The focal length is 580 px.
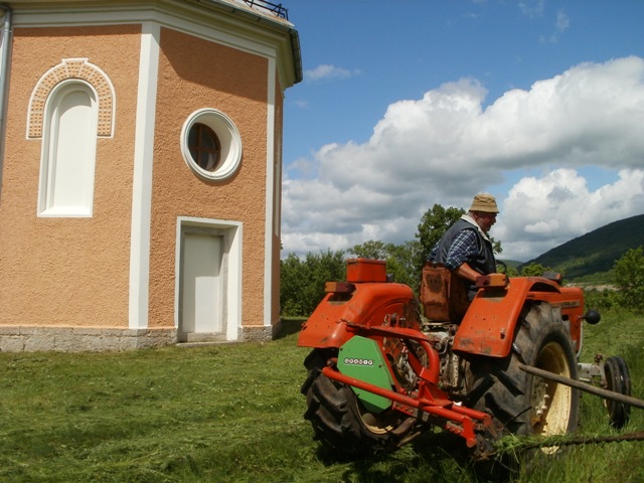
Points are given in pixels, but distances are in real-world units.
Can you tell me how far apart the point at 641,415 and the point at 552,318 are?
166 centimetres

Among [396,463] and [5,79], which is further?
[5,79]

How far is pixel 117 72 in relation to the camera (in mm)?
11719

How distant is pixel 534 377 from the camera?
370 centimetres

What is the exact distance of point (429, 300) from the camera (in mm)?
4383

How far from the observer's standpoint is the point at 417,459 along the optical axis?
4.07 m

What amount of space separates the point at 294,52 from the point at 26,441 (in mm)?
11802

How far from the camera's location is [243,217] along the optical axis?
12.8m

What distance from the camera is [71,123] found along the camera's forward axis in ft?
39.4

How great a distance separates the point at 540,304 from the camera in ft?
13.2

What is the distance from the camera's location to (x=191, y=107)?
40.1 ft

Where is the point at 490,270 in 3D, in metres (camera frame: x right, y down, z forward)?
(1.30, 0.22, 4.47)

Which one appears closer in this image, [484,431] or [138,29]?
[484,431]

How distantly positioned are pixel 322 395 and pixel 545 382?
1558 mm

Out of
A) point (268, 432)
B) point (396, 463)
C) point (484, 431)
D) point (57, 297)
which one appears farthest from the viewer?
point (57, 297)

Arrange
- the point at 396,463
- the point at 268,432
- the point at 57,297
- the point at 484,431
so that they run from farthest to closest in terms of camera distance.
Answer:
the point at 57,297
the point at 268,432
the point at 396,463
the point at 484,431

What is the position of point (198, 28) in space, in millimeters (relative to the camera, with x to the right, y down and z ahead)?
(-2616, -4517, 12352)

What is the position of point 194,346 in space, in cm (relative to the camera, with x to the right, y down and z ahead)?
(-252, 208, 1150)

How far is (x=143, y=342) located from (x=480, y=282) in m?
8.68

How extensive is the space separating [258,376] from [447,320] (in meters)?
4.14

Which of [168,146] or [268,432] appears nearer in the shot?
[268,432]

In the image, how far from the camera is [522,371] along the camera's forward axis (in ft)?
11.5

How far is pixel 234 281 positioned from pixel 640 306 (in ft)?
93.9
